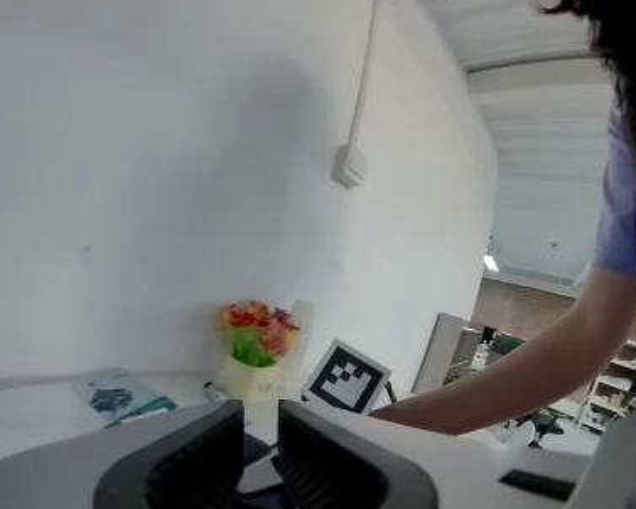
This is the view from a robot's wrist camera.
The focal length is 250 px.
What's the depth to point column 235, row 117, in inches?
18.3 inches
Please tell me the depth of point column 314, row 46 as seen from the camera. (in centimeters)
58.8 centimeters
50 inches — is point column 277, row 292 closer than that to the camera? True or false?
true
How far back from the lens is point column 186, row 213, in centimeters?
41.9 centimeters
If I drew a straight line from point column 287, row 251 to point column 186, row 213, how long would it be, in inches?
9.9 inches
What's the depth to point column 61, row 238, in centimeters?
27.2 centimeters
